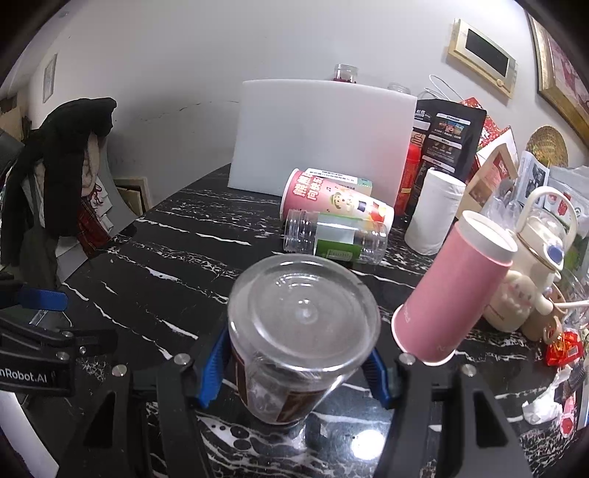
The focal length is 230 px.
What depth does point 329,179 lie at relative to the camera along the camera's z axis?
0.366 m

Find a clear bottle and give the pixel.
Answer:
(335, 239)

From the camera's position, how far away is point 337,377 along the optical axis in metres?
0.073

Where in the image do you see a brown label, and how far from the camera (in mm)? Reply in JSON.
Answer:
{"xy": [301, 405], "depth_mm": 90}

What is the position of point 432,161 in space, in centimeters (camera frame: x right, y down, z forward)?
(28.3, -18.9, 36.9)

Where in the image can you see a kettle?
(541, 235)

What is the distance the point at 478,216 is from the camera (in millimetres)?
147

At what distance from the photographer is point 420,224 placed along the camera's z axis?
32.7 cm

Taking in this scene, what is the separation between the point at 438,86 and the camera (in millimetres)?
383

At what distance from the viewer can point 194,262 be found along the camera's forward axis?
27.6 cm

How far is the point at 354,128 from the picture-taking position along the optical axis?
13.73 inches

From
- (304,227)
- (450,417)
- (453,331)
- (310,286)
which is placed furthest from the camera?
(304,227)

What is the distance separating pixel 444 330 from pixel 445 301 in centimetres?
2.9

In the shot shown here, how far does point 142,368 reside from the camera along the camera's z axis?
0.153 meters

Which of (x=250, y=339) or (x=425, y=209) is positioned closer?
(x=250, y=339)

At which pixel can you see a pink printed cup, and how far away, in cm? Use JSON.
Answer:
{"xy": [331, 200], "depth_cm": 31.3}

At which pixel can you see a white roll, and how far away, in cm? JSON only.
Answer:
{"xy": [434, 213], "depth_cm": 30.2}

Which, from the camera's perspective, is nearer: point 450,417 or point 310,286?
point 450,417

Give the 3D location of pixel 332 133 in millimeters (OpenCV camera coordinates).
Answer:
(72, -221, 369)

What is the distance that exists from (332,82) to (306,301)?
405 millimetres

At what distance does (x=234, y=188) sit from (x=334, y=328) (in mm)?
456

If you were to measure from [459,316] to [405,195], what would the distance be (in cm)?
32.0

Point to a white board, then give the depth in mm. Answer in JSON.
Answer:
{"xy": [320, 135], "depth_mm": 378}
